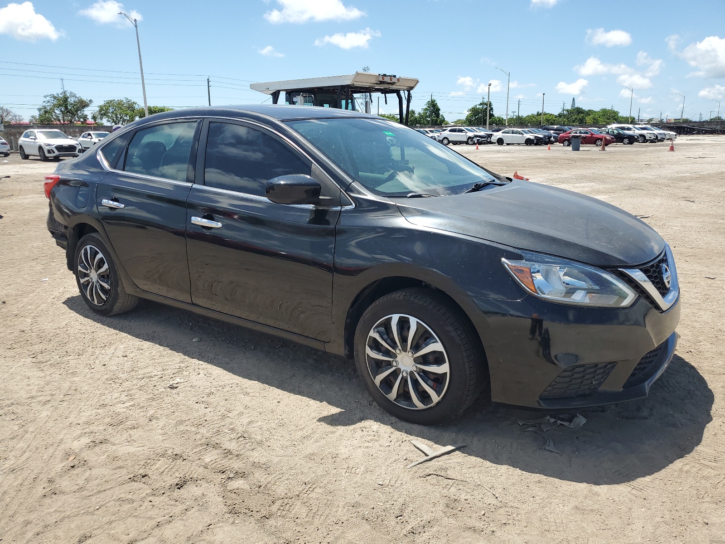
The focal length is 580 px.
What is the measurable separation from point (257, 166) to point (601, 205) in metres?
2.25

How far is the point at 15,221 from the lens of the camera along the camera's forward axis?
9961 mm

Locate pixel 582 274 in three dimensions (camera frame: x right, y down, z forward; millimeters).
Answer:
(1038, 10, 2723)

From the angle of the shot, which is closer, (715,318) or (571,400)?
(571,400)

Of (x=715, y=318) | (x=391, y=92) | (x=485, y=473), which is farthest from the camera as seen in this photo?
(x=391, y=92)

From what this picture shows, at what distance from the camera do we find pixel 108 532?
2.40m

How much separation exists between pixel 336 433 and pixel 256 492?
2.00ft

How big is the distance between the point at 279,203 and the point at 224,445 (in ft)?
4.43

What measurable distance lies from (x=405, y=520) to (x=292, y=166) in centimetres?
209

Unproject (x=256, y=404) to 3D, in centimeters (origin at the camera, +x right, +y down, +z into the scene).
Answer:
(-64, 79, 347)

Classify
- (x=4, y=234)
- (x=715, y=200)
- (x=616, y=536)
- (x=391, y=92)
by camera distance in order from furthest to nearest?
(x=391, y=92), (x=715, y=200), (x=4, y=234), (x=616, y=536)

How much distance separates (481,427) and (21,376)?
3009 mm

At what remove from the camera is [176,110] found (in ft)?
14.4

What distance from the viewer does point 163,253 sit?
13.6ft

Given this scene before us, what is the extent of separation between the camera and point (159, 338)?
451 cm

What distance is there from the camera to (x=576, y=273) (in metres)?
2.72

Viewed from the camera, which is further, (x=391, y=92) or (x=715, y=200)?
(x=391, y=92)

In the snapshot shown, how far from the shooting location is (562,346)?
2.69 m

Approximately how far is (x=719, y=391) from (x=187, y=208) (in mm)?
3561

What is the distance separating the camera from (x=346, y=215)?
3.25 m

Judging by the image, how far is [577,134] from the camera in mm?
45312

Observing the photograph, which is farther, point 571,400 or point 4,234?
point 4,234

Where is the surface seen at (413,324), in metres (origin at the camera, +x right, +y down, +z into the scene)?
(0.26, 0.27, 3.00)
